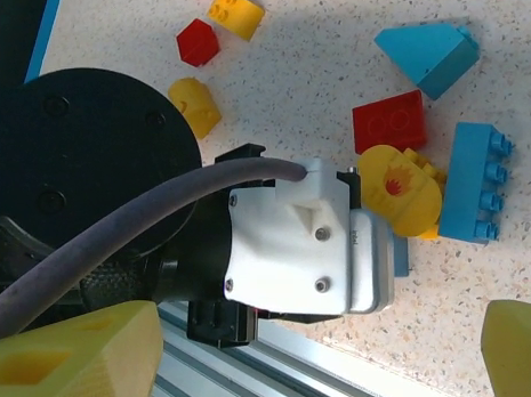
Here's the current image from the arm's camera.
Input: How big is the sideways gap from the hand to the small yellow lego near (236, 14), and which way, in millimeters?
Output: left: 72mm
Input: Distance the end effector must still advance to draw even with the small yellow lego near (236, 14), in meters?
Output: 0.348m
